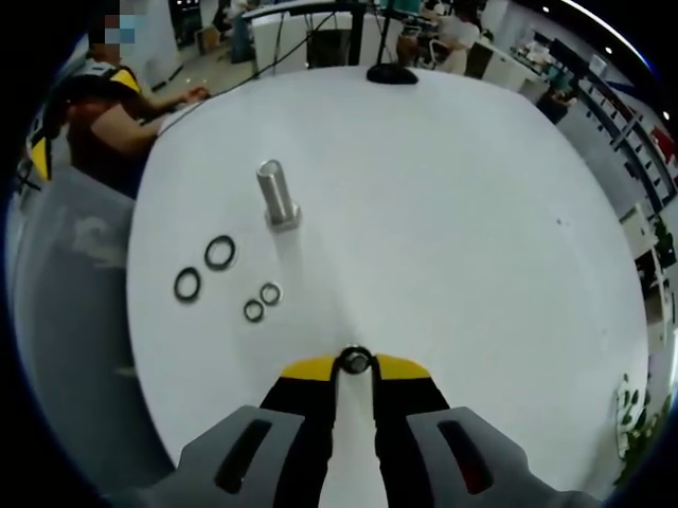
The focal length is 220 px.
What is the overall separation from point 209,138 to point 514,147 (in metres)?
0.52

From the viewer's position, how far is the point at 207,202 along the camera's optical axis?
0.674ft

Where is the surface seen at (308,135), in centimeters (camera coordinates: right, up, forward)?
(-4.7, 15.5, 25.1)

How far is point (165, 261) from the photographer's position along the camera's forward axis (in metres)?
0.18

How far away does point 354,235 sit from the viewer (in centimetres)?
20.0

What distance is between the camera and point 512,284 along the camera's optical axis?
19.2 centimetres

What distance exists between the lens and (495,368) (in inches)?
6.22

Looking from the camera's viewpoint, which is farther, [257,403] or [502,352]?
[502,352]

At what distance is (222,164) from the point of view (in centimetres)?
22.8

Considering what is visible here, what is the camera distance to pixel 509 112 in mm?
377

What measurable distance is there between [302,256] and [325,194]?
0.228 ft

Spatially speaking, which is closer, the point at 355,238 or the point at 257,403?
the point at 257,403

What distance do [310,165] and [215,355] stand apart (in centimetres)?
21.0

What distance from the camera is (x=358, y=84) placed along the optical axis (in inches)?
12.79

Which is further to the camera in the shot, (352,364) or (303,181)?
(303,181)

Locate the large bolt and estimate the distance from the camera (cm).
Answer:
(277, 194), 15.7 cm

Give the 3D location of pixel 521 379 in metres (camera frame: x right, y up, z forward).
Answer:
(0.180, -0.124, 0.152)

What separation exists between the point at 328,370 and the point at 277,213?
13.6 centimetres

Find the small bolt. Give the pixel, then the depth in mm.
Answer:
[356,361], 123 mm
